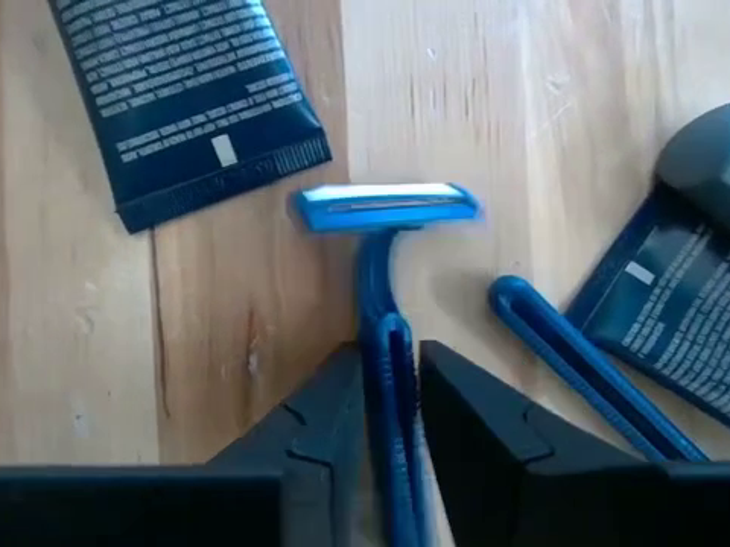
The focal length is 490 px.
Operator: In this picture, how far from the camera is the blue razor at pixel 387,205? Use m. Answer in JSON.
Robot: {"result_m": 0.104}
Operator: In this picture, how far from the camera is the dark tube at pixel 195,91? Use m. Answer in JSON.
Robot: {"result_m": 0.094}
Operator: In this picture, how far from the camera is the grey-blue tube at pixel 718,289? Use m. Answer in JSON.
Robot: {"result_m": 0.118}
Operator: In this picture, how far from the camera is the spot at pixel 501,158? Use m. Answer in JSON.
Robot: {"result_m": 0.118}
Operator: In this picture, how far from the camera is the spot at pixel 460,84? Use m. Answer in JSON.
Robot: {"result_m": 0.116}
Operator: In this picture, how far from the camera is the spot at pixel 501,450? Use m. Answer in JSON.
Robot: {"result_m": 0.064}
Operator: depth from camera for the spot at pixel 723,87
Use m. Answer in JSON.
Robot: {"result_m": 0.132}
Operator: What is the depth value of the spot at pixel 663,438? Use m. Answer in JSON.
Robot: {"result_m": 0.118}
